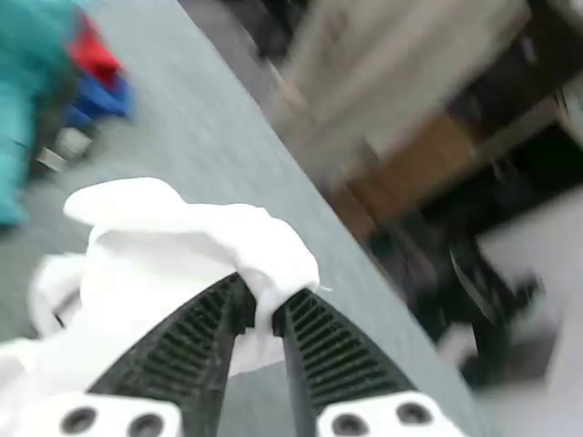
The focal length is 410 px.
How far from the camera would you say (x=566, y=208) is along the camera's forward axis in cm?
137.6

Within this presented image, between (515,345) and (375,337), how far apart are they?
81.9 cm

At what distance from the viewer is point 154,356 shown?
0.090 metres

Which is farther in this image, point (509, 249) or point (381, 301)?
point (509, 249)

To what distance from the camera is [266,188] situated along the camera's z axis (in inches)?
19.63

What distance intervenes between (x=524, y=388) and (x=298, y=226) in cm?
76.3

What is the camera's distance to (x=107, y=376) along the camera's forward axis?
0.084m

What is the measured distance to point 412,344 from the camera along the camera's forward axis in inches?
18.91

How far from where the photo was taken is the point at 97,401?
74 millimetres

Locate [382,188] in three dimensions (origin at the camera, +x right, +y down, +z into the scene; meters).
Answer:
(0.302, -0.081, 1.300)

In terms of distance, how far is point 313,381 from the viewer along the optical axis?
8.7 cm

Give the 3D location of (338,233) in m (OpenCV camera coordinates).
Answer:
(0.065, 0.025, 0.511)

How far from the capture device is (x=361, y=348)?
0.095m

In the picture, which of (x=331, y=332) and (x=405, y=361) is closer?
(x=331, y=332)

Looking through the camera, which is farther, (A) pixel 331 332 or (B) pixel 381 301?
(B) pixel 381 301

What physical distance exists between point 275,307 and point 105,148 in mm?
376

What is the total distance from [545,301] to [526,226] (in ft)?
1.338
